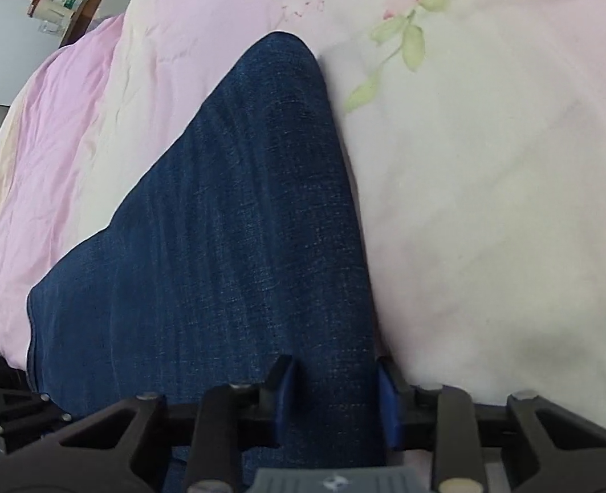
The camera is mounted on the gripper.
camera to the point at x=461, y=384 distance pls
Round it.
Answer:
Looks like 0.11 meters.
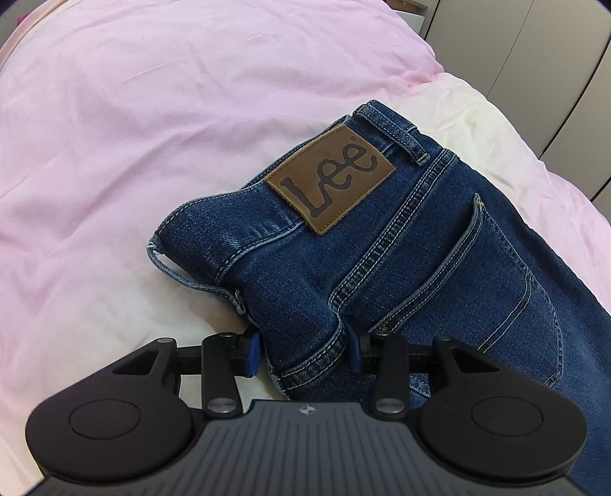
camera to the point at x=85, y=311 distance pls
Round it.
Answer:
Looks like 0.11 meters.
